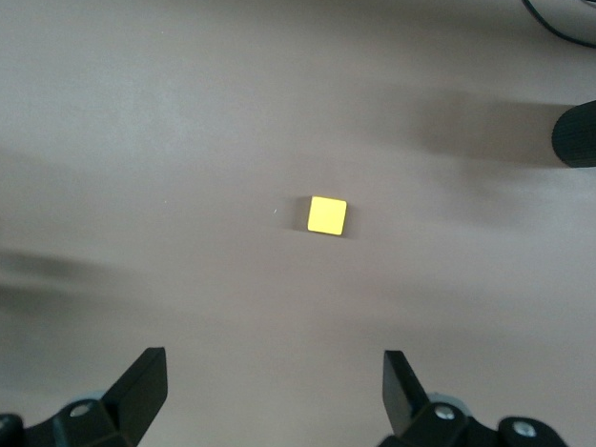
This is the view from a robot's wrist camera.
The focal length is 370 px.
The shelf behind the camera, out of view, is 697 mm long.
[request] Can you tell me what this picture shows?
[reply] A yellow block sits on a plain pale surface, with black gripper fingers at the bottom and a dark rounded object at the right edge.
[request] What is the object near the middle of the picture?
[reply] A small yellow block
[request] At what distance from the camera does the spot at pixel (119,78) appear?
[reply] 0.568 m
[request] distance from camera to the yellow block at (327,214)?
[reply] 0.534 m
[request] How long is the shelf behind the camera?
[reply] 697 mm
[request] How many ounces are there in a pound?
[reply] There are 16 ounces in a pound.
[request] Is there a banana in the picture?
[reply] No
